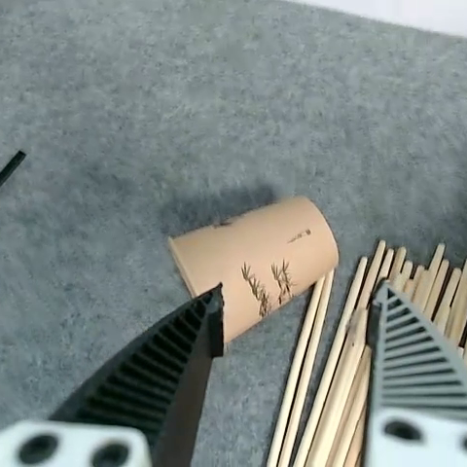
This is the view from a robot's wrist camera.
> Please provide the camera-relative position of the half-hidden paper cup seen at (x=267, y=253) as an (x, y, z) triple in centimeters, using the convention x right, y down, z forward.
(1.2, 1.2, 24.5)
